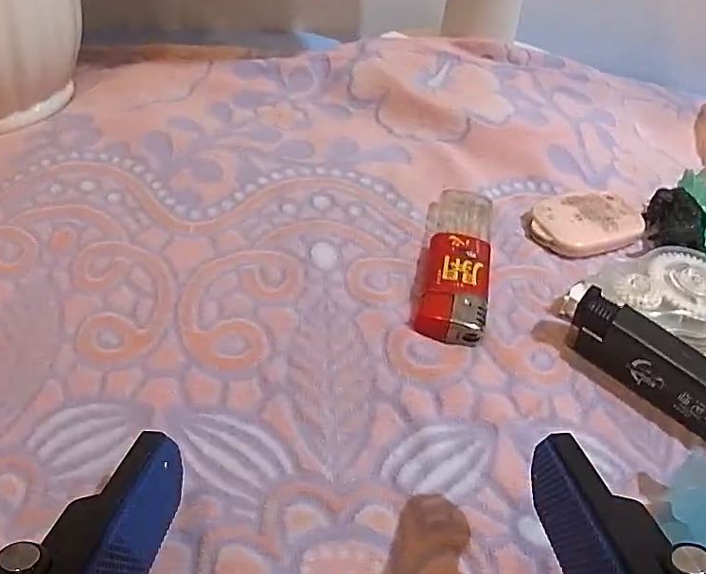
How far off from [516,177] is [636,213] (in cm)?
5.8

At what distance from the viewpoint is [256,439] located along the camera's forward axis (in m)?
0.150

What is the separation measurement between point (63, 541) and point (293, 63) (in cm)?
28.6

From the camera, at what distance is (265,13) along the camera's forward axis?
1.331 feet

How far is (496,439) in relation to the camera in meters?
0.156

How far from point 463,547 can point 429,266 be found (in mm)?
98

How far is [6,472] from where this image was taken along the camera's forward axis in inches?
5.08

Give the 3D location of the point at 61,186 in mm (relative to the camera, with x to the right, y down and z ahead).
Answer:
(-124, -43, 222)

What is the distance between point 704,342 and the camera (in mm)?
182

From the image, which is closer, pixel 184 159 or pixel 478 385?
pixel 478 385

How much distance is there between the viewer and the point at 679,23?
0.390m

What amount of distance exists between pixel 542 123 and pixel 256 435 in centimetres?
21.3

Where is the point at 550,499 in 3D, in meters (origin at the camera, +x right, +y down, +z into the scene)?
(0.038, 0.041, 0.103)

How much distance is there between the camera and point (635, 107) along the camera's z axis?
32.2 centimetres

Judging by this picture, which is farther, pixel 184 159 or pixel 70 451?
pixel 184 159

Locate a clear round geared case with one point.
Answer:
(688, 295)

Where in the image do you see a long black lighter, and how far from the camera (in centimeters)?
(680, 385), 15.5 centimeters

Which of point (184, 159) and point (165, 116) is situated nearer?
point (184, 159)

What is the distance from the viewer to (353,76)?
0.981 ft

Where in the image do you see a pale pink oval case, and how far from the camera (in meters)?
[585,223], 0.223 meters
